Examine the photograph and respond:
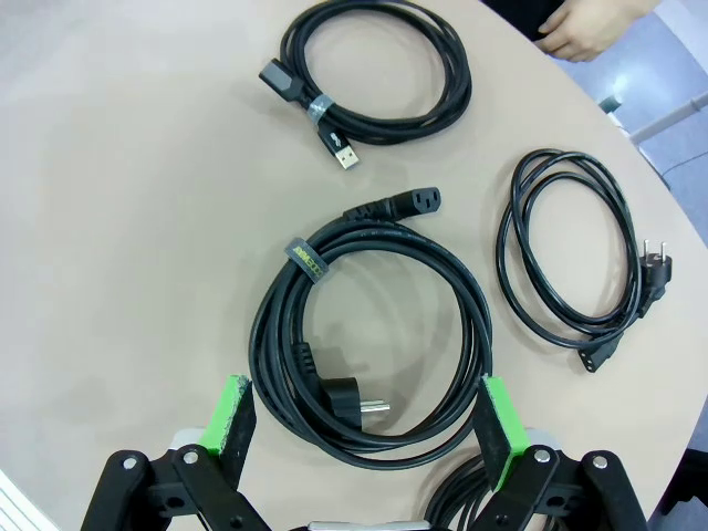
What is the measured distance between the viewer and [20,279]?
0.220 metres

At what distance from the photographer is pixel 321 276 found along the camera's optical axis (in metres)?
0.234

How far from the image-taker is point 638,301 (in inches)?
10.98

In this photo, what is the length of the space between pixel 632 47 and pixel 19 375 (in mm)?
2645

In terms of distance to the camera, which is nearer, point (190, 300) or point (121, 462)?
point (121, 462)

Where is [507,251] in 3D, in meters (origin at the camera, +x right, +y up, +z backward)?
(0.113, 0.020, -0.286)

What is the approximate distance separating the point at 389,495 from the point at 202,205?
0.236 metres

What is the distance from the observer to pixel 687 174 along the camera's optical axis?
1575 millimetres

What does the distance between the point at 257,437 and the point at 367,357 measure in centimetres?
9.0

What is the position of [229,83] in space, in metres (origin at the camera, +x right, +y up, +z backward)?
(-0.095, 0.146, -0.264)

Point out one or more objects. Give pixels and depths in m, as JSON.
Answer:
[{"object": "largest coil", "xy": [370, 344], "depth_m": 0.260}]

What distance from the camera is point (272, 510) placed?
235 millimetres

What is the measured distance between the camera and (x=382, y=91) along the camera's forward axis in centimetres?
28.3

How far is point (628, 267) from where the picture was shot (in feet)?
1.007

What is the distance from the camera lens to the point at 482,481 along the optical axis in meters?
0.250

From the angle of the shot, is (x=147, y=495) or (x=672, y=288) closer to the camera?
(x=147, y=495)

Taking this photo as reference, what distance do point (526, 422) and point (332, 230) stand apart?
203 millimetres

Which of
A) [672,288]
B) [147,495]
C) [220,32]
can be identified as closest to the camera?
[147,495]
